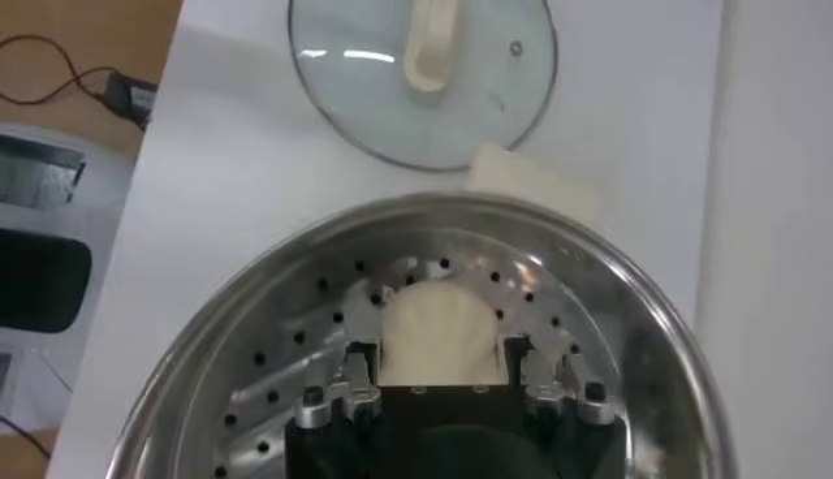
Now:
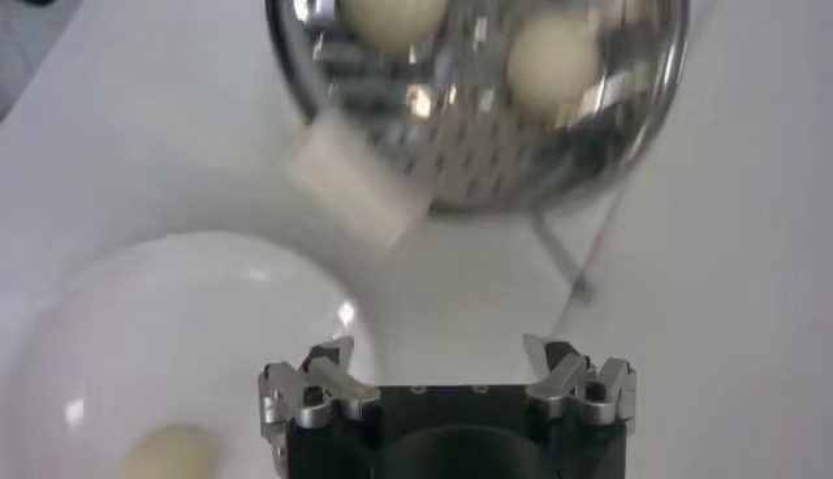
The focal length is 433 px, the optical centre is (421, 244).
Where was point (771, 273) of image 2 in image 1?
out of view
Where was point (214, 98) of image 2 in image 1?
out of view
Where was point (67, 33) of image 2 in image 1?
out of view
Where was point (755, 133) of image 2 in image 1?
out of view
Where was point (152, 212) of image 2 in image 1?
out of view
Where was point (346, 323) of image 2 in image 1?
out of view
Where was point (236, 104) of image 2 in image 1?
out of view
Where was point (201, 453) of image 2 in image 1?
out of view
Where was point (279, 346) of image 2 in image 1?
out of view
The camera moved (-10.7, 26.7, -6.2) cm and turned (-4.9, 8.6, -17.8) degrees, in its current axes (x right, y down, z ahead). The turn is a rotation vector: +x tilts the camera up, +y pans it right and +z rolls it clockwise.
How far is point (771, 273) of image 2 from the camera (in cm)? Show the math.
Same point in image 1: out of view, so can't triangulate
Depth ≈ 61.4 cm
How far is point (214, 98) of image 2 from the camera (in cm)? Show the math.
Same point in image 1: out of view, so can't triangulate
Depth ≈ 40.4 cm
